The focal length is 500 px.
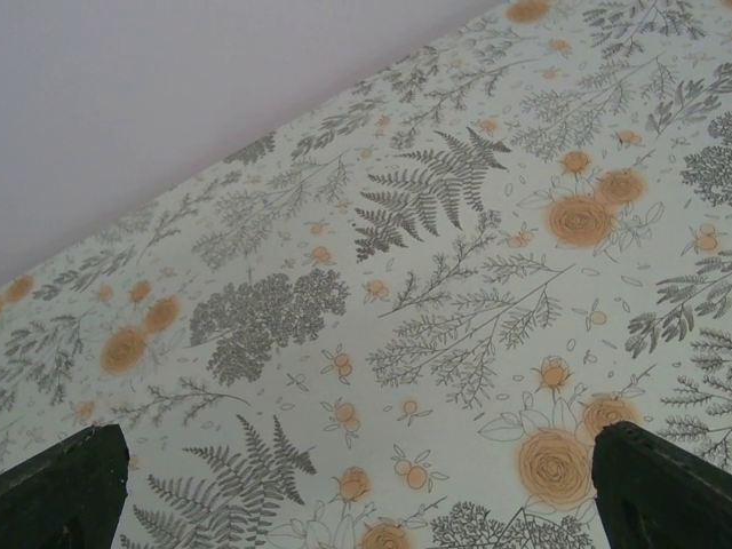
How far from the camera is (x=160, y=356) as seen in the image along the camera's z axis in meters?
0.38

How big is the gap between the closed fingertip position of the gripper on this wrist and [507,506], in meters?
0.21

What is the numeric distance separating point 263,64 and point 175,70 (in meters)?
0.08

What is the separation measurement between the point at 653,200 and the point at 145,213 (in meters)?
0.43

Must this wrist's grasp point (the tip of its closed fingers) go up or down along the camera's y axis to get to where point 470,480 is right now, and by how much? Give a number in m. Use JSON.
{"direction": "down", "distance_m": 0.083}

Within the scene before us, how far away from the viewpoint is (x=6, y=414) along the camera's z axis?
15.14 inches

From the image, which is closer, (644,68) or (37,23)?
(37,23)

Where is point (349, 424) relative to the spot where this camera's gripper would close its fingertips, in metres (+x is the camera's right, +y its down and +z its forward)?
(-0.009, 0.062, 0.222)

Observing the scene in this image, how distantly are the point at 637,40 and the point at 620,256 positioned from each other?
9.02 inches

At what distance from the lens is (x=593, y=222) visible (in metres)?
0.35

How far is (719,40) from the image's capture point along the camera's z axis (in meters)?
0.42

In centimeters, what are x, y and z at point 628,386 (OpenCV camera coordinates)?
(15.2, 6.5, 29.1)

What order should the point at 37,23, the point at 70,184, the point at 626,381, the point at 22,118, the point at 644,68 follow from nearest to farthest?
1. the point at 626,381
2. the point at 37,23
3. the point at 22,118
4. the point at 644,68
5. the point at 70,184

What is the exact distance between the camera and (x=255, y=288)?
1.288 feet

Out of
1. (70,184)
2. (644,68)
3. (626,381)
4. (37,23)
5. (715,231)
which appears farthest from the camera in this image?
(70,184)

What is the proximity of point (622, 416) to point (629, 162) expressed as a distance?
193mm

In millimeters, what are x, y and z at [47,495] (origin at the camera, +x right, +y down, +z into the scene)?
(-46, 32, 70)

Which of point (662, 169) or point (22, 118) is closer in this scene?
point (662, 169)

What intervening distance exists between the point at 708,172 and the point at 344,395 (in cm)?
29.8

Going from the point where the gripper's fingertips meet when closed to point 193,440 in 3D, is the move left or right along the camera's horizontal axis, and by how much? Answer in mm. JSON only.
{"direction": "left", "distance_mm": 117}

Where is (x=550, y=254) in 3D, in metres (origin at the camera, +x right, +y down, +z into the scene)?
(0.128, -0.014, 0.348)

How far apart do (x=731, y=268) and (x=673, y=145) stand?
109mm

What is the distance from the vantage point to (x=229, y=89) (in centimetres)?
45.6

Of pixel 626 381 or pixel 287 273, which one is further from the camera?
pixel 287 273

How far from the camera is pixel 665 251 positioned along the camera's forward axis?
0.33 metres

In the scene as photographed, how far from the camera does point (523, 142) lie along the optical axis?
1.336 feet

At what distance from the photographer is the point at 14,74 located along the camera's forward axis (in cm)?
36.5
